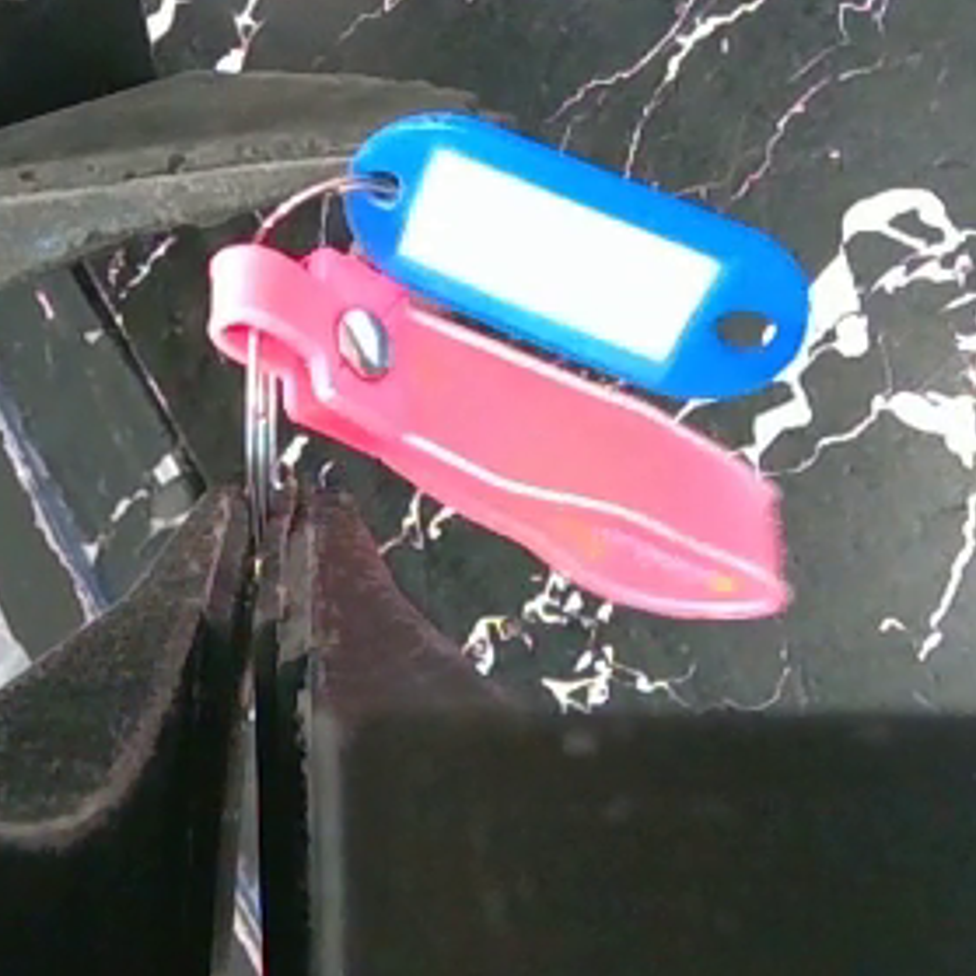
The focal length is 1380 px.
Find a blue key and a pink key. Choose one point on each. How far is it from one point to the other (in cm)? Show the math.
Blue key: at (561, 253), depth ≈ 14.3 cm
Pink key: at (655, 515), depth ≈ 15.6 cm
Offset across the image ≈ 3.1 cm
Depth offset = 15.6 − 14.3 = 1.3 cm
Total distance = √(offset across the image² + depth offset²) = √(3.1² + 1.3²) = 3.4 cm
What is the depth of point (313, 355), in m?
0.138
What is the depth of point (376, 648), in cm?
9.4
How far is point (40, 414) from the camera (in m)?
0.474
